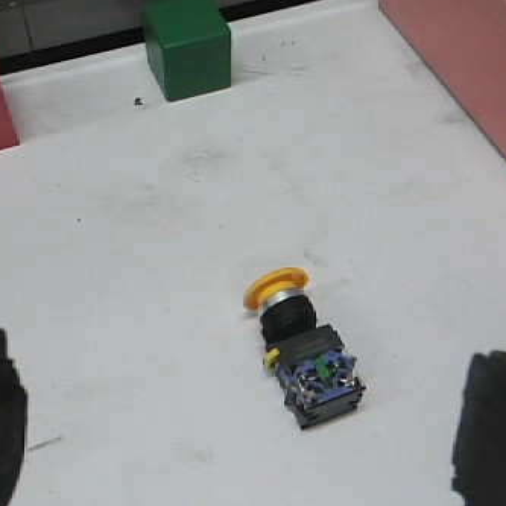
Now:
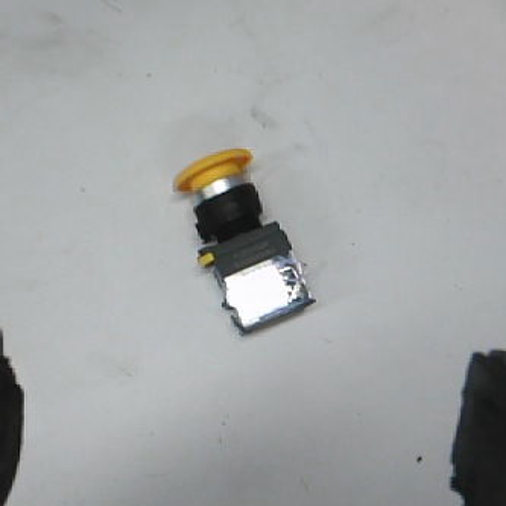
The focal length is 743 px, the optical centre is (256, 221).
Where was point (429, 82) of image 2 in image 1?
[449, 233]
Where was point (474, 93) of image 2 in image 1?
[488, 242]
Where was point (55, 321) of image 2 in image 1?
[141, 414]
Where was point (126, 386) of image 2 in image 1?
[201, 471]
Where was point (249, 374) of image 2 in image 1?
[310, 464]
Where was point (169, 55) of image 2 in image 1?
[238, 212]
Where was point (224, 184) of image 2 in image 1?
[284, 294]
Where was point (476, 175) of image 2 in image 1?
[496, 304]
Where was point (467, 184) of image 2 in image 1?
[489, 310]
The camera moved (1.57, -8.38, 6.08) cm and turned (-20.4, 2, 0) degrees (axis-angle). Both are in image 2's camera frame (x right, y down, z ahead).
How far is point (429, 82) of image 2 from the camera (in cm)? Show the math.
Same point in image 1: (449, 233)
Lens distortion: small
With the camera's turn undone = (449, 233) rotated by (20.4, -2, 0) degrees = (432, -41)
Parallax in y = -41 - 82 = -123 px
Pixels from centre = -41 - 221 = -262 px
Depth = (focal length * move down - pixels from centre * move ahead) / parallax = (743 * (-8.38) - (-262) * 6.08) / (-123) = (-6226.34 - (-1592.96)) / (-123) = -4633.38 / (-123) = 37.7 cm
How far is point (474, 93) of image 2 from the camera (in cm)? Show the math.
Same point in image 1: (488, 242)
Lens distortion: small
With the camera's turn undone = (488, 242) rotated by (20.4, -2, 0) degrees = (472, -30)
Parallax in y = -30 - 93 = -123 px
Pixels from centre = -30 - 221 = -251 px
Depth = (focal length * move down - pixels from centre * move ahead) / parallax = (743 * (-8.38) - (-251) * 6.08) / (-123) = (-6226.34 - (-1526.08)) / (-123) = -4700.26 / (-123) = 38.2 cm
